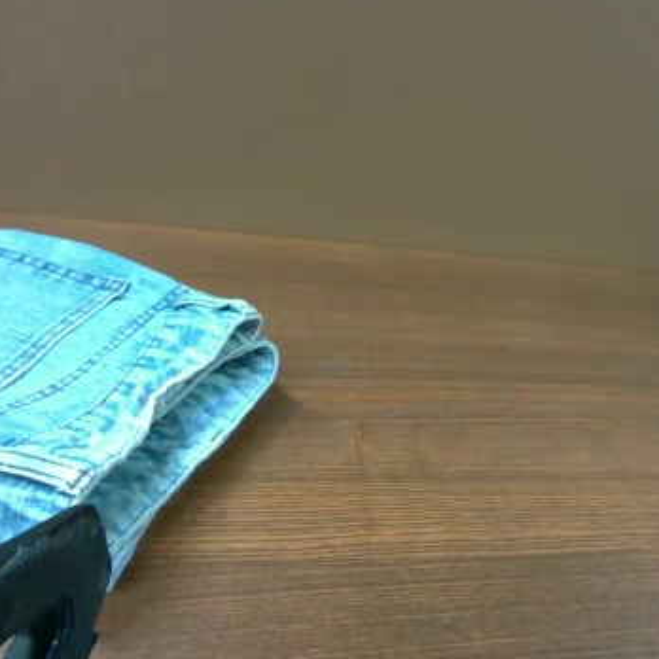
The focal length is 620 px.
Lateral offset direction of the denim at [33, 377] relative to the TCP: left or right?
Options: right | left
left
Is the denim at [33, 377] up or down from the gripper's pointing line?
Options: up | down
down
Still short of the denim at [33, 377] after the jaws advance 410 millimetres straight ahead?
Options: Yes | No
No
